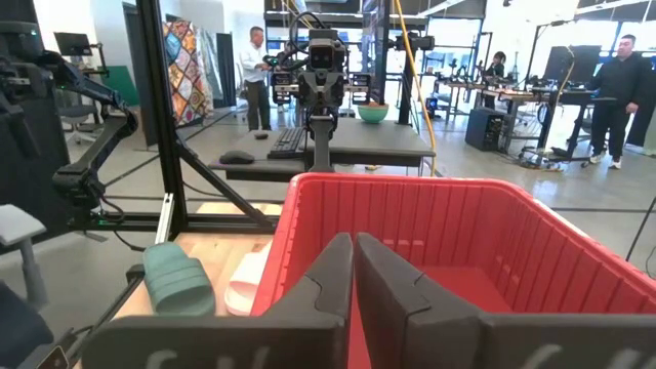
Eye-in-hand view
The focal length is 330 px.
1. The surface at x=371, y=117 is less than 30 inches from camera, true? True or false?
False
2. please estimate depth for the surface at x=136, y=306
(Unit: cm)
Close to 58.5 centimeters.
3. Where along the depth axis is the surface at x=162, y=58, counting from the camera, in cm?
About 70.7 centimeters from the camera.
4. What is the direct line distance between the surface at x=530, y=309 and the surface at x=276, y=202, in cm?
I get 72.1 centimeters.
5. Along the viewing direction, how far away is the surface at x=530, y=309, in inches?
The surface at x=530, y=309 sits about 19.6 inches away.
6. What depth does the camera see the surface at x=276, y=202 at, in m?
The camera is 1.033 meters from the surface at x=276, y=202.
